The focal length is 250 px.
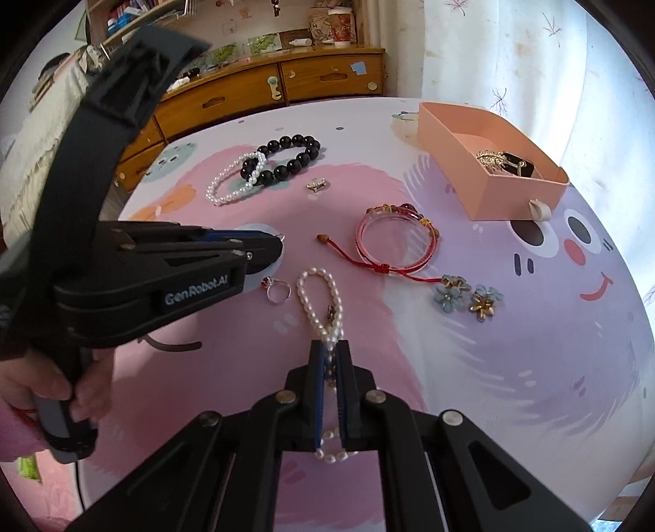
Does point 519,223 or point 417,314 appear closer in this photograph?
point 417,314

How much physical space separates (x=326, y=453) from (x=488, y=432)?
94 millimetres

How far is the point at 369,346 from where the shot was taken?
0.142 metres

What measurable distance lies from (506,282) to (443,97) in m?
0.505

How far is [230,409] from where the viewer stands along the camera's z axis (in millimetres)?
128

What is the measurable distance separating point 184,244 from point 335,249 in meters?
0.110

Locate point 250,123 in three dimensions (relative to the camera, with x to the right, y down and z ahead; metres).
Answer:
(-0.131, -0.266, 0.346)

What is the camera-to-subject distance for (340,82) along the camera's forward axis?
63.5 centimetres

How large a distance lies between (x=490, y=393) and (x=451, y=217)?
5.57 inches

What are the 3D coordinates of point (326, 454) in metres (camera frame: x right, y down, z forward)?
(-0.001, 0.093, 0.112)

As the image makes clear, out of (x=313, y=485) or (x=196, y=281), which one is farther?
(x=313, y=485)

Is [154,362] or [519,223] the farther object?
[519,223]

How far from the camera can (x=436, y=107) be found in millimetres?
242

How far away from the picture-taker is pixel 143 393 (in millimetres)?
134

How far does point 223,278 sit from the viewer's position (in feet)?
0.309

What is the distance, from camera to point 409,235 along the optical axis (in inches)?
7.19

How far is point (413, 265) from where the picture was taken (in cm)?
16.4

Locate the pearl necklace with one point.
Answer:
(321, 295)
